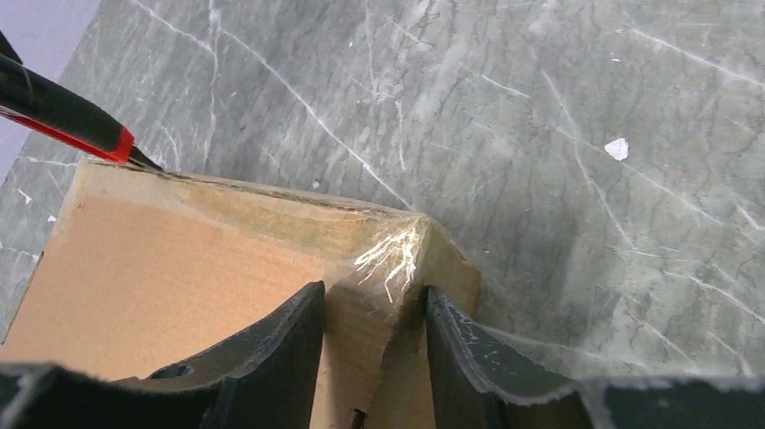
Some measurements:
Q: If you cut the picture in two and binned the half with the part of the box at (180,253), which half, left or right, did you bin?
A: left
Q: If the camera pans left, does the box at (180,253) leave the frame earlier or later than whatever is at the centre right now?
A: later
